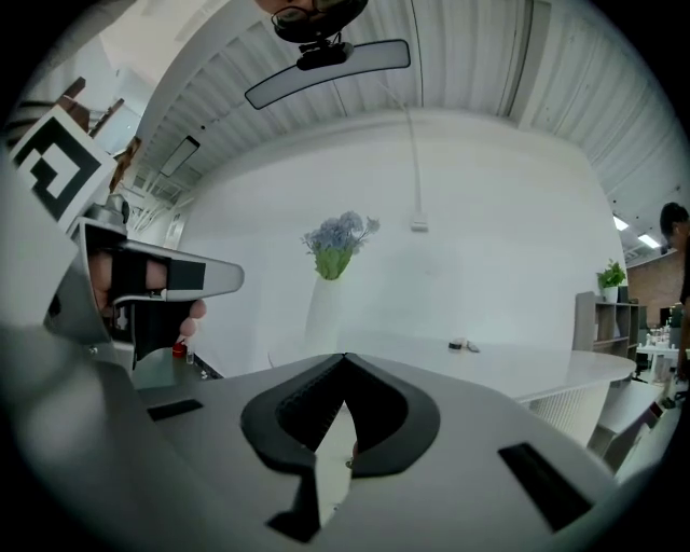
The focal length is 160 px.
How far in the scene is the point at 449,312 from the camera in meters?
0.670

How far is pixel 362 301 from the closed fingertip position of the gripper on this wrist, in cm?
71.8

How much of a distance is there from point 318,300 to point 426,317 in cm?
58.3

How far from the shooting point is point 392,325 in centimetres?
73.7

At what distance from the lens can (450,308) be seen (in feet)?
2.209

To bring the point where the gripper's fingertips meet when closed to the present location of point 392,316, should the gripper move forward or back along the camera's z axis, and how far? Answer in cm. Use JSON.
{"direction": "forward", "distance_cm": 64.1}

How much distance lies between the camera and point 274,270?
1041 mm

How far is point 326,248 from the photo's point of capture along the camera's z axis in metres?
0.322

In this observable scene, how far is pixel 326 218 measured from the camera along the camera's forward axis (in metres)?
1.003

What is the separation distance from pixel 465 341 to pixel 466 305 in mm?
188

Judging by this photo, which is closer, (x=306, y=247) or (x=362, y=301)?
(x=362, y=301)

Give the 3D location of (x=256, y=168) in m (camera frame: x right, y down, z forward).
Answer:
(-0.973, -1.135, 1.467)

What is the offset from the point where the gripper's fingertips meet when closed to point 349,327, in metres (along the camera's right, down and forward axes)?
(0.032, 0.227, 0.694)

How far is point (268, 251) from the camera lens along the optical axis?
109.3cm

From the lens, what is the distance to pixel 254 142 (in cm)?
160.3

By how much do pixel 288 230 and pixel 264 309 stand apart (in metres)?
0.569

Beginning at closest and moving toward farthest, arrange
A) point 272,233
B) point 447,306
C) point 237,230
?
point 447,306 → point 272,233 → point 237,230

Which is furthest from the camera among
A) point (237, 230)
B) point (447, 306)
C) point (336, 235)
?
point (237, 230)

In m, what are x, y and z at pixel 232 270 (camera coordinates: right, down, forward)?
(-0.093, -0.002, 0.118)

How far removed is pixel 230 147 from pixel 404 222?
2.515 meters

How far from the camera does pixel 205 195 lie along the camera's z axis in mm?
1814

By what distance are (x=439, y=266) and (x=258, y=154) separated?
220.7cm

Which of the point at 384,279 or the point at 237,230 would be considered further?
the point at 237,230

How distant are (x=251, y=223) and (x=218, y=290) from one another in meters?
1.398

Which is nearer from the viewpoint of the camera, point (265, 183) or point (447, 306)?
point (447, 306)

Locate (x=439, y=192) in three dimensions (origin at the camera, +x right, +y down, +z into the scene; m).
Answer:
(0.550, -0.466, 0.812)

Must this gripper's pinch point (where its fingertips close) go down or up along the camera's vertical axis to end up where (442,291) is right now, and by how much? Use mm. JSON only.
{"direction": "down", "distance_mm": 39}
